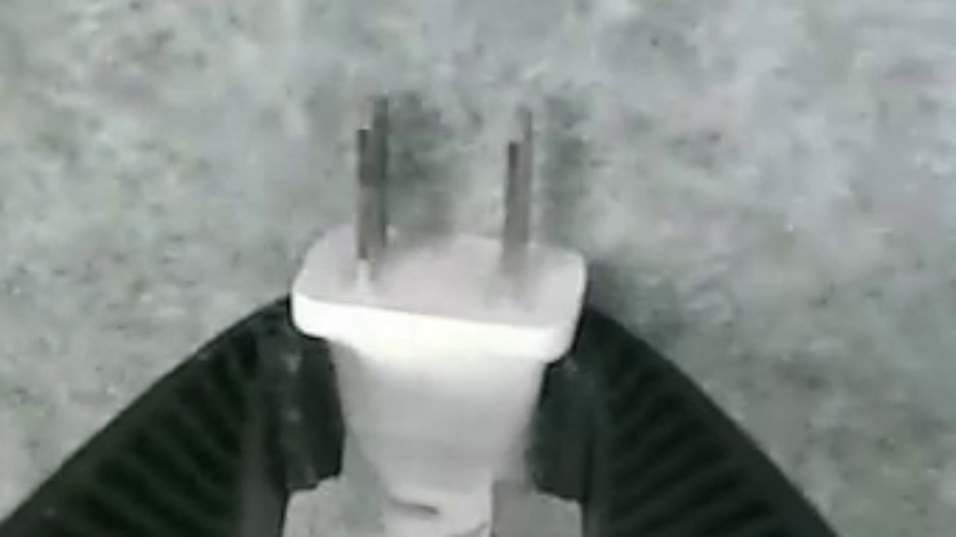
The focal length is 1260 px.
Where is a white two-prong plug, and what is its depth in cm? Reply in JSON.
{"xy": [434, 319], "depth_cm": 10.5}
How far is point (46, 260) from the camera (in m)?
0.119
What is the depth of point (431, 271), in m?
0.109
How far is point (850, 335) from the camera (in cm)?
11.3
